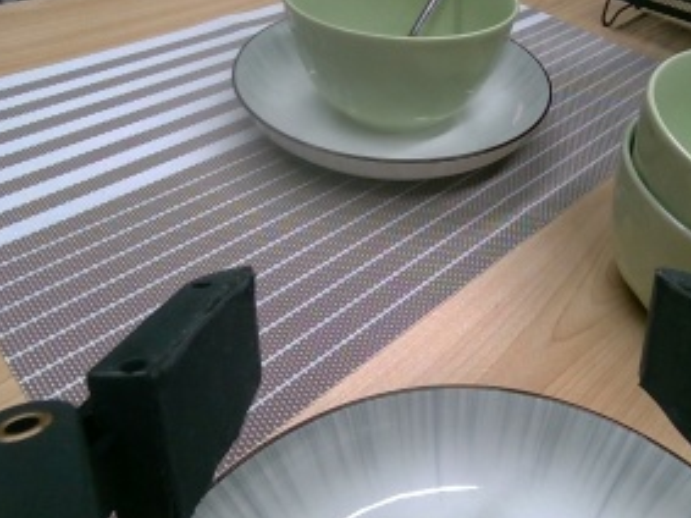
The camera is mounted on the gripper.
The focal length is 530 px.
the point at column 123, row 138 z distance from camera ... 13.0 inches
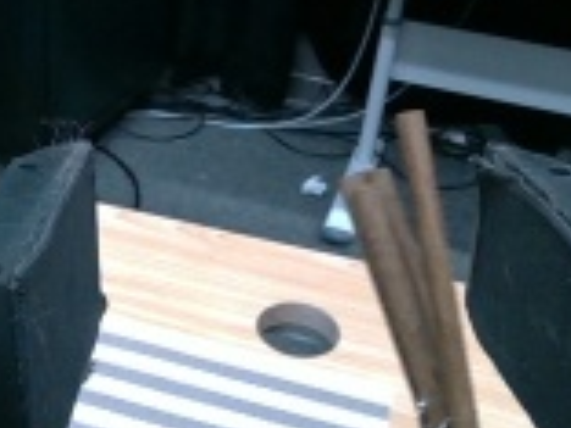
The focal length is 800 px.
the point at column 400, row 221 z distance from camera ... 8.7 inches
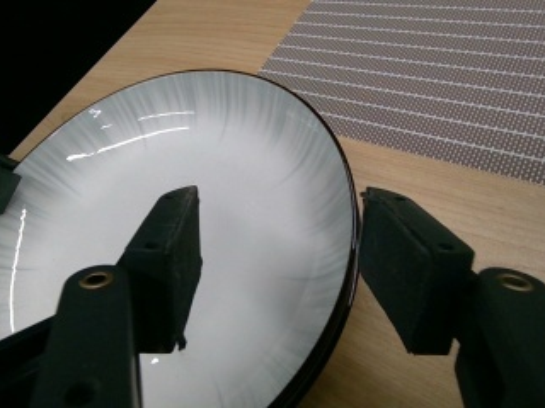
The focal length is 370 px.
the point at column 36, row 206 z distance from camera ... 7.3 inches
